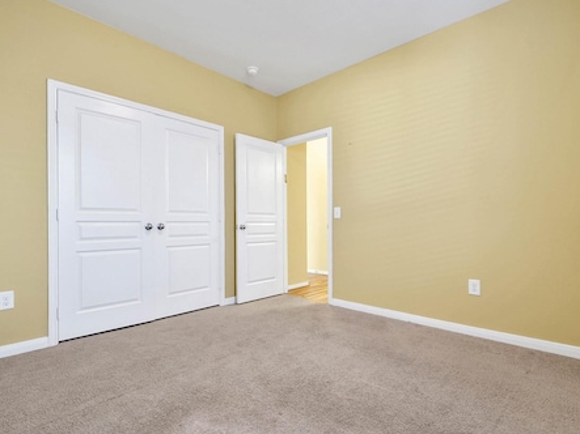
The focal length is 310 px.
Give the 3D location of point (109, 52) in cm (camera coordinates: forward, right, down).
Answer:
(265, -156, -140)

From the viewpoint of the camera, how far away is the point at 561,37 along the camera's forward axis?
2.21m

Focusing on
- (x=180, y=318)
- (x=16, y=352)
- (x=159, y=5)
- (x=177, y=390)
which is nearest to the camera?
(x=177, y=390)

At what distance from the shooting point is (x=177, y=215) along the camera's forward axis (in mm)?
3034

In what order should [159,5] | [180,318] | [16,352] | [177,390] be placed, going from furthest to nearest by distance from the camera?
1. [180,318]
2. [159,5]
3. [16,352]
4. [177,390]

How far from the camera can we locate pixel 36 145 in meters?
2.23

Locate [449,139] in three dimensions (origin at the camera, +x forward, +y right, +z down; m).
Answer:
(2.67, 1.34, -0.65)

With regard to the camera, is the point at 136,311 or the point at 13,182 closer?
the point at 13,182

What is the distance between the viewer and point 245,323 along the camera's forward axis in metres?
2.75

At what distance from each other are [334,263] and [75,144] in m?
2.66

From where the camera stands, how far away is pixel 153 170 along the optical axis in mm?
2858

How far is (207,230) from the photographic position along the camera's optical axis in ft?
10.8

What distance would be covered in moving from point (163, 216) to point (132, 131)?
803mm

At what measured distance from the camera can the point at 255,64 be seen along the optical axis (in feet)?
10.9

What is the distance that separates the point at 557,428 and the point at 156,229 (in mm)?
2980

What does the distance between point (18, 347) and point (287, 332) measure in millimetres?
1936

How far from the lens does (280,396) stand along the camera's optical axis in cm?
154

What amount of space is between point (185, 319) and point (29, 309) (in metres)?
1.19

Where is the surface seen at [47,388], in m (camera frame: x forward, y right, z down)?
(1.59, -1.33, 0.94)

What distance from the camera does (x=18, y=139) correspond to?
215cm

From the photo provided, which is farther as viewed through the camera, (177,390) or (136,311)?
(136,311)

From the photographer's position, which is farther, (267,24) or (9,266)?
(267,24)

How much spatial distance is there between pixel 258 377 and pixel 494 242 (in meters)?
2.02
